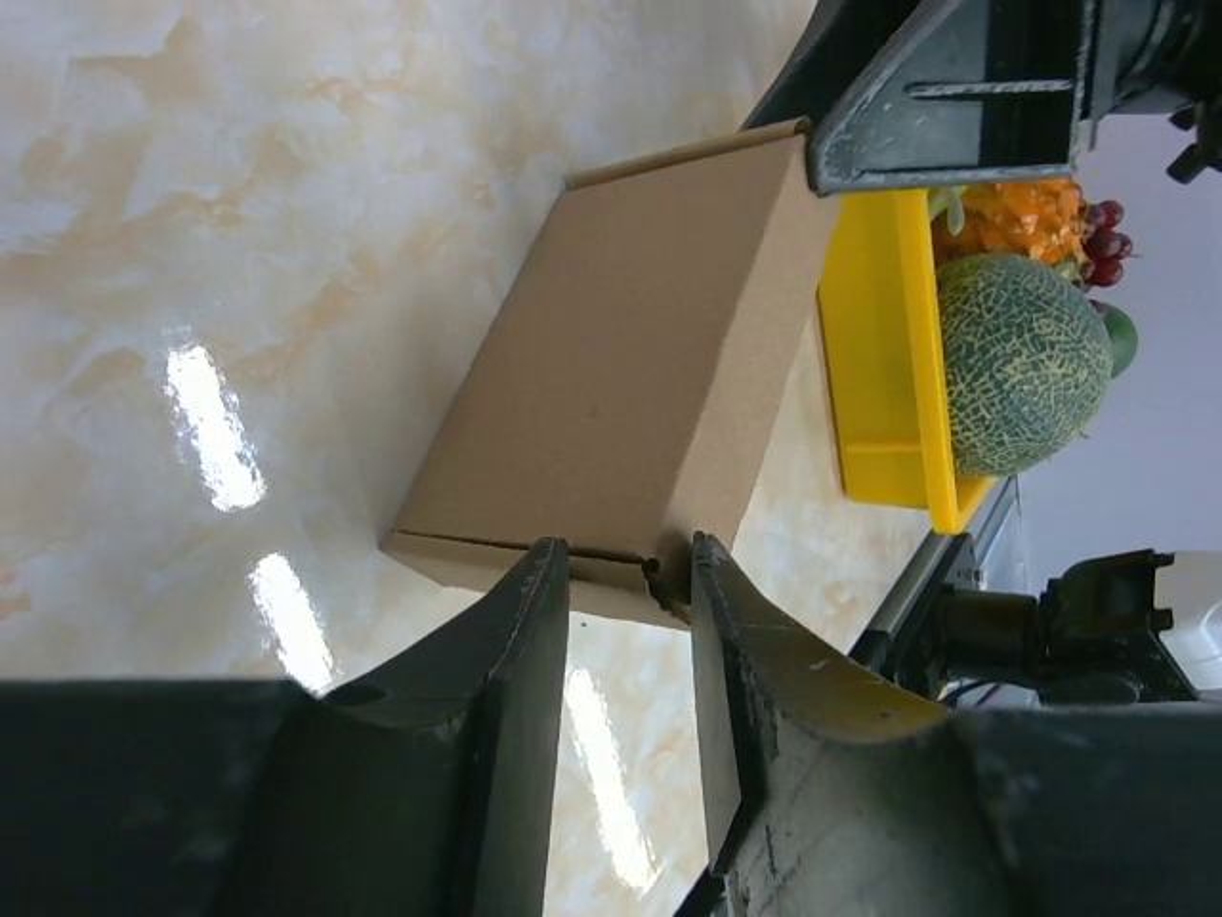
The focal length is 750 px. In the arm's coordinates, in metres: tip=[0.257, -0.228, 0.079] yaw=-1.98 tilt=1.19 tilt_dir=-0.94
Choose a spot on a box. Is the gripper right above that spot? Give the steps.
Box: at (613, 415)
Going straight down, the gripper lands at: (625, 555)
Error right in the picture ≈ 0.010 m
Error up in the picture ≈ 0.030 m
Picture right, in the arm's axes = (cos(yaw), sin(yaw)) = (cos(-1.98), sin(-1.98)) = (-0.398, -0.917)
Picture up, in the arm's axes = (-sin(yaw), cos(yaw)) = (0.917, -0.398)
Move = error right × picture right + error up × picture up = 0.010 × (-0.398, -0.917) + 0.030 × (0.917, -0.398) = (0.024, -0.021) m
New position = tip + move = (0.257, -0.228) + (0.024, -0.021) = (0.281, -0.249) m
Length of the move = √(0.024² + (-0.021)²) = 0.032 m
Lined up (within 0.02 m)? 0.032 ≥ 0.02, so no
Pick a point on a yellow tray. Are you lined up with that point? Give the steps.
Yellow tray: at (875, 287)
Going straight down, the gripper lands at: (625, 555)
Error right in the picture ≈ 0.241 m
Error up in the picture ≈ 0.115 m
Picture right, in the arm's axes = (cos(yaw), sin(yaw)) = (cos(-1.98), sin(-1.98)) = (-0.398, -0.917)
Picture up, in the arm's axes = (-sin(yaw), cos(yaw)) = (0.917, -0.398)
Move = error right × picture right + error up × picture up = 0.241 × (-0.398, -0.917) + 0.115 × (0.917, -0.398) = (0.010, -0.267) m
New position = tip + move = (0.257, -0.228) + (0.010, -0.267) = (0.267, -0.495) m
Length of the move = √(0.010² + (-0.267)²) = 0.267 m
Lined up (within 0.02 m)? 0.267 ≥ 0.02, so no
